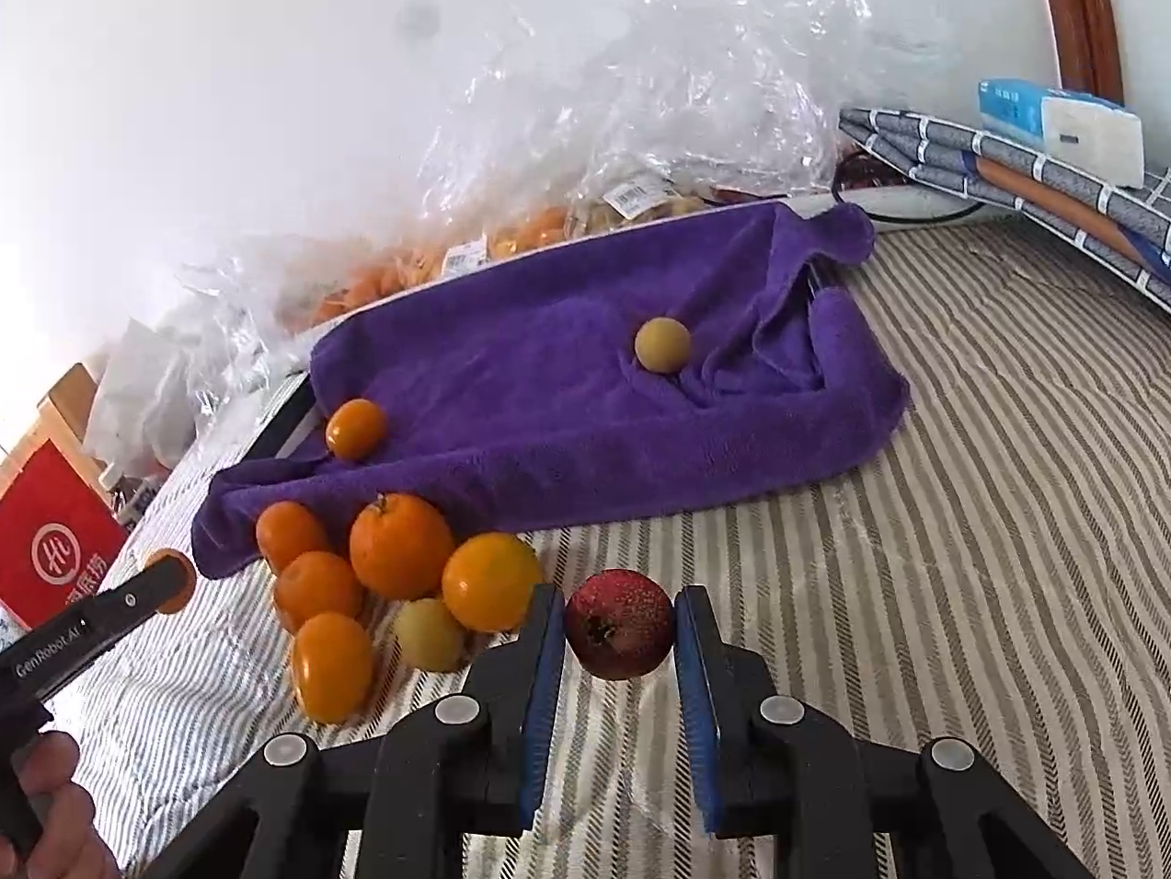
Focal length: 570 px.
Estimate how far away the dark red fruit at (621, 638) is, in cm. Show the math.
Physical size: about 2.3 cm
Edge pixels: (610, 569), (628, 677)
Apparent size = sqrt((628 - 610)^2 + (677 - 569)^2) = 109 px
Depth = focal length * physical size / apparent size = 570 * 2.3 / 109 = 12.0 cm
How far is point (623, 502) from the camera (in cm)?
20.4
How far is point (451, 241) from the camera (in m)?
0.473
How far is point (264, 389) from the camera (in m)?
0.420
